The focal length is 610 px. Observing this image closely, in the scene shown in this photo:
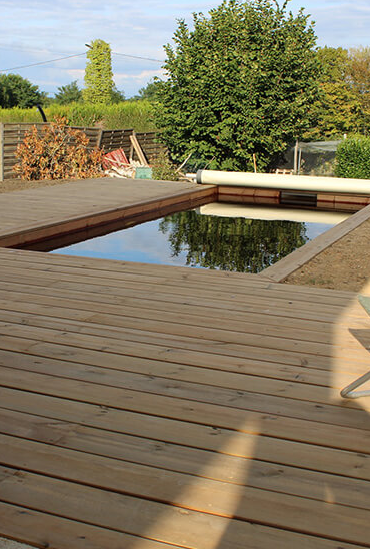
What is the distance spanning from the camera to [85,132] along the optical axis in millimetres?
15021

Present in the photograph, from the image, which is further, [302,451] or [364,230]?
[364,230]

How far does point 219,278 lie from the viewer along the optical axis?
4.39 metres

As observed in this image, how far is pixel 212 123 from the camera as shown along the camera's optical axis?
45.7ft

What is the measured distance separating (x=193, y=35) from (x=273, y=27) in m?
1.82

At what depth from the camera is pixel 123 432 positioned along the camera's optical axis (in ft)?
6.96

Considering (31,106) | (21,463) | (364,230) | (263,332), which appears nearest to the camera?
(21,463)

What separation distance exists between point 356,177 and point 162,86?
5092 mm

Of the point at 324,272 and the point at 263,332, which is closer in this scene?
the point at 263,332

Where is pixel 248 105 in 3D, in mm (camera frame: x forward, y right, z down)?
(13385, 1394, -3698)

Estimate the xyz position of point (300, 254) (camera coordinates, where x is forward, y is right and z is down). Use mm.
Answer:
(5394, 1013, -172)

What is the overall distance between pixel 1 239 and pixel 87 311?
107 inches

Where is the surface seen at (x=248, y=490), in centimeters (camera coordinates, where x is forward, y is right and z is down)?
(181, 19, 63)

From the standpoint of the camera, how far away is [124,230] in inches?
313

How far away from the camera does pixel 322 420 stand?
2.26 meters

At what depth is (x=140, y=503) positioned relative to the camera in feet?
5.67

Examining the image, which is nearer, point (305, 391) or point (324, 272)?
point (305, 391)

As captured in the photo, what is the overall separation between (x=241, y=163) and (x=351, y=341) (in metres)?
11.9

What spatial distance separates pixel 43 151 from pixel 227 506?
11.3 metres

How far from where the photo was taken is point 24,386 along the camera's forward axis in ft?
8.08

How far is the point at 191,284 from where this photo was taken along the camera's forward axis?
13.8ft

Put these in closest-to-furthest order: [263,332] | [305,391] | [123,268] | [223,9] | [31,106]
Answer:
1. [305,391]
2. [263,332]
3. [123,268]
4. [223,9]
5. [31,106]

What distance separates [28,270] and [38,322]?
4.12ft
